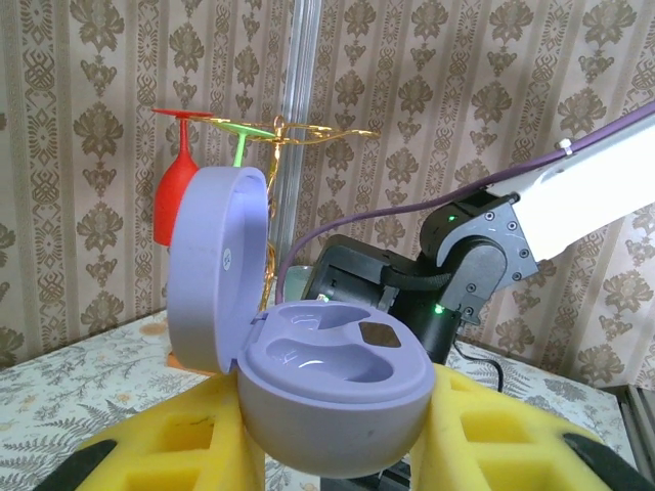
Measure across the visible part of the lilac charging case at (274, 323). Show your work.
True size ≈ 5.6 cm
Edge pixels: (176, 220), (401, 458)
Size in pixels = √((401 - 176)² + (458 - 220)²) = 328 px
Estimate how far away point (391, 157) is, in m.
0.805
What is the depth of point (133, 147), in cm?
58.4
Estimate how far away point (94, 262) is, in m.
0.574
